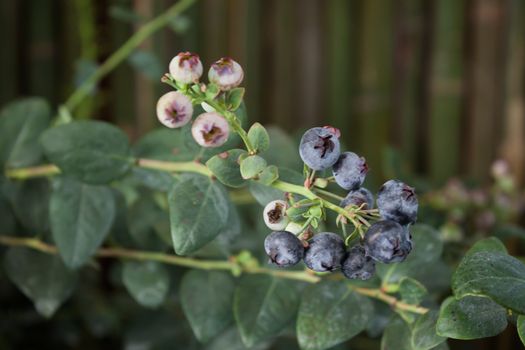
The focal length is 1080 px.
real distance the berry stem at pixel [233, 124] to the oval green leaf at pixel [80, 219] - 11.8 centimetres.
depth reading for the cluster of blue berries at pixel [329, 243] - 33.4 centimetres.
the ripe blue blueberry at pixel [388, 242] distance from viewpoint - 32.2 centimetres.
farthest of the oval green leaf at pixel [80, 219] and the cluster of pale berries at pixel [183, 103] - The oval green leaf.
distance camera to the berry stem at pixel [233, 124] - 34.4 centimetres.
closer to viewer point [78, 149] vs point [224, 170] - Point [224, 170].
